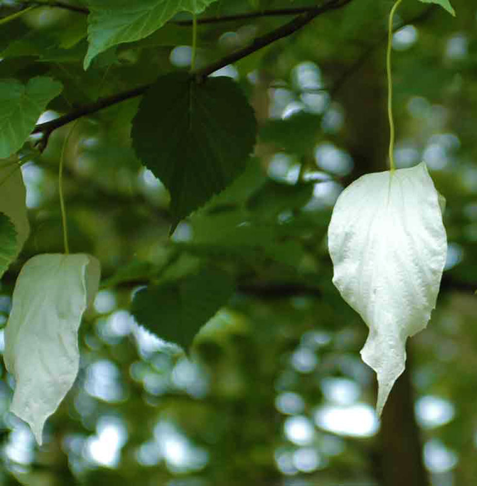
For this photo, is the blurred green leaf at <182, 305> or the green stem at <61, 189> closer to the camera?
the green stem

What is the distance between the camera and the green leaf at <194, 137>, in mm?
about 944 millimetres

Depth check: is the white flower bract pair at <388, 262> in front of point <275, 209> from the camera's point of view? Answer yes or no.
yes

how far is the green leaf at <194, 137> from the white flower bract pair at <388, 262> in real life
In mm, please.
about 233 millimetres

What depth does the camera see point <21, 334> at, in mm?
about 830 millimetres

